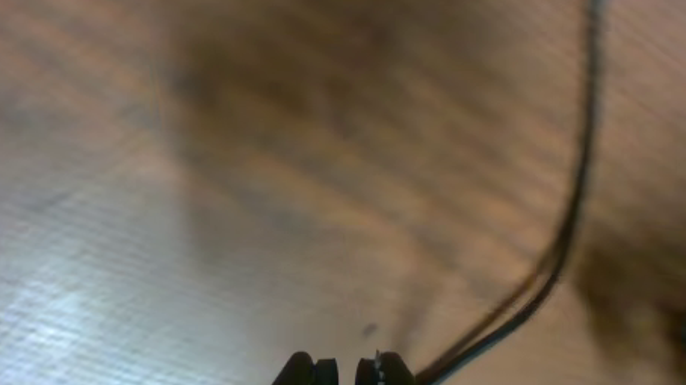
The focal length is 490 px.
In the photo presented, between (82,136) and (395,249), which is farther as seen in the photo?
(395,249)

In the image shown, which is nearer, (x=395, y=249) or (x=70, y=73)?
(x=70, y=73)

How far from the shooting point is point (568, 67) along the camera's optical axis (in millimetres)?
182

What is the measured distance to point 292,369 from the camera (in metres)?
0.083

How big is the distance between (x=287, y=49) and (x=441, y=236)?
3.27 inches

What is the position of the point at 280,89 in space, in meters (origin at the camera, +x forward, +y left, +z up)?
(0.154, 0.019, 0.032)

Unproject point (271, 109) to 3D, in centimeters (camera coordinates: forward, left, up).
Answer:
(15.4, 2.2, 2.6)

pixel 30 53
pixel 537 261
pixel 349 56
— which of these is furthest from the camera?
pixel 537 261

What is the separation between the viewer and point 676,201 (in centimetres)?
20.6

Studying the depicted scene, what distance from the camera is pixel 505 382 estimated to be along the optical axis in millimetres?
193

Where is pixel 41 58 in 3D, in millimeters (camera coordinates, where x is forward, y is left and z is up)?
(135, 82, 37)

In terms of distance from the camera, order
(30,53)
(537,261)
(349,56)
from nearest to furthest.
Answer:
1. (30,53)
2. (349,56)
3. (537,261)

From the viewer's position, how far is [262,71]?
0.152 meters

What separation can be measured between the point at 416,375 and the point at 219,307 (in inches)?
3.06

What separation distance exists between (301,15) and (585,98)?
0.366ft

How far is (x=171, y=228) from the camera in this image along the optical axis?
0.492ft

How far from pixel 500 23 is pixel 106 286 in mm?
156

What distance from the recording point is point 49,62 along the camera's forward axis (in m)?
0.136

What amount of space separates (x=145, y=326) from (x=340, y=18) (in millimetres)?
114

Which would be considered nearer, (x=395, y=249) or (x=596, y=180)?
(x=395, y=249)

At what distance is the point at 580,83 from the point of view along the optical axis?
0.185 metres

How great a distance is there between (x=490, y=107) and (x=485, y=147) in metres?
0.014

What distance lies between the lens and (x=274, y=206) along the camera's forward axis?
0.518ft
